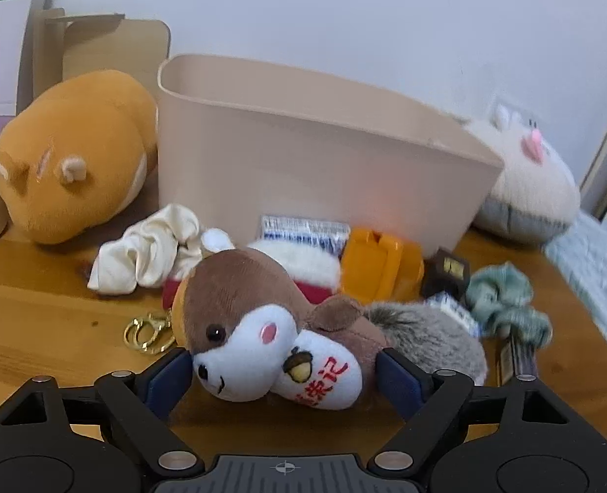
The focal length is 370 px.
please estimate depth for the cream scrunchie at pixel [149, 249]
A rough figure will do. Say it as you would aloud.
Twenty centimetres
Quick one: depth of the point at [221, 307]? A rough figure will do. Say it as you would aloud.
Thirteen centimetres
Is the point at [193, 236] further away from the camera than the orange plush at pixel [74, 156]? (yes/no)
Yes
Range to the beige container at pixel [316, 150]? A rough figure will do. Say it as you would aloud.
Twenty-three centimetres
Distance, the squirrel toy at pixel [272, 338] to the point at [550, 376]? A rough figure will do. Say it as you would aloud.
Twenty-seven centimetres
please estimate depth for the squirrel toy at pixel [272, 338]
A rough figure will do. Say it as you would aloud.
Thirteen centimetres
